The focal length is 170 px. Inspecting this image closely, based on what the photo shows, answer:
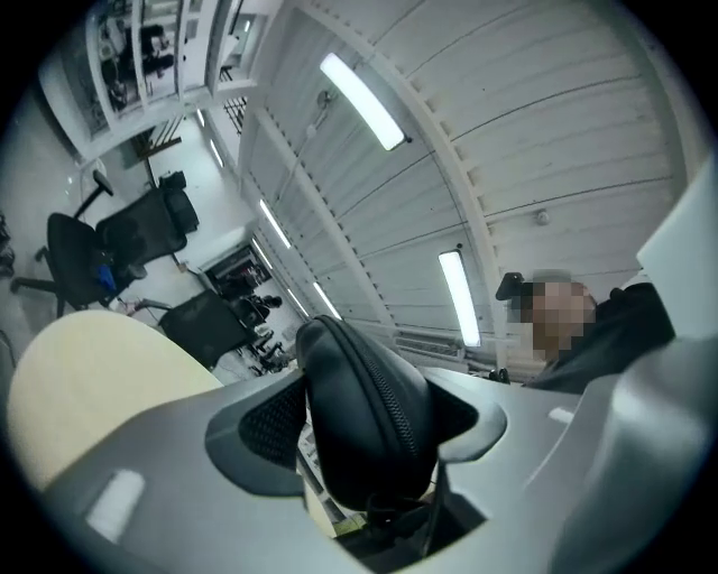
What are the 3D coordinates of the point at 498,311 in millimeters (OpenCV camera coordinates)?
(1501, 255, 1494)

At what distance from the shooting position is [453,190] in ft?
4.340

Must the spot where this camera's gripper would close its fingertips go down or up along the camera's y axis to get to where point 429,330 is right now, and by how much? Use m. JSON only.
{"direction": "down", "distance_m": 0.676}

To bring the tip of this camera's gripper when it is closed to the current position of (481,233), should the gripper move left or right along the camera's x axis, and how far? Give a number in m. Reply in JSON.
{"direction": "right", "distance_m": 1.069}

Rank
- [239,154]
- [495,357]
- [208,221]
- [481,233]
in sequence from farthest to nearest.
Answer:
1. [208,221]
2. [239,154]
3. [495,357]
4. [481,233]

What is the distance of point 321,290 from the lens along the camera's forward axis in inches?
149.89

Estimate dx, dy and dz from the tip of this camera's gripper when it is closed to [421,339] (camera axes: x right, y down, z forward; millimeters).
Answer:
(1109, 861, 2697)

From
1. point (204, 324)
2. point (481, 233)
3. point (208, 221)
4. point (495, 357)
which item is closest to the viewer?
point (204, 324)

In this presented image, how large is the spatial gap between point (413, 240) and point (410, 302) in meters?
1.078

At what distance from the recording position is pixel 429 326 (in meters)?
2.675

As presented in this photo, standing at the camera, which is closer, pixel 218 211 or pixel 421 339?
pixel 421 339

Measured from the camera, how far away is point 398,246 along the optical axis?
85.39 inches

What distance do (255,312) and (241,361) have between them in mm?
3743

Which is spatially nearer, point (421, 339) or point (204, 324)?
point (204, 324)

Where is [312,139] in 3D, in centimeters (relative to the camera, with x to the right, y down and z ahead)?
(-63.9, -210.2, 191.8)

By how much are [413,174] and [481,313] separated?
1807 millimetres

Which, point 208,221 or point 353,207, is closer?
point 353,207

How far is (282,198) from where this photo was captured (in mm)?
3291

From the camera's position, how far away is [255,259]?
543.0 centimetres

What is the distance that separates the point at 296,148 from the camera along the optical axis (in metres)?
2.195

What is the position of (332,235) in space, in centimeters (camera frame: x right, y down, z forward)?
(-40.3, -83.3, 267.0)

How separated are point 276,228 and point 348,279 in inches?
74.58

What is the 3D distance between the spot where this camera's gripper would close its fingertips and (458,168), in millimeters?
1603

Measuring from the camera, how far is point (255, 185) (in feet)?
12.225

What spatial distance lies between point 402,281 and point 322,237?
1767 millimetres

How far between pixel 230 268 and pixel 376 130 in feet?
19.848

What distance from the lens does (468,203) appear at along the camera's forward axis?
1.177m
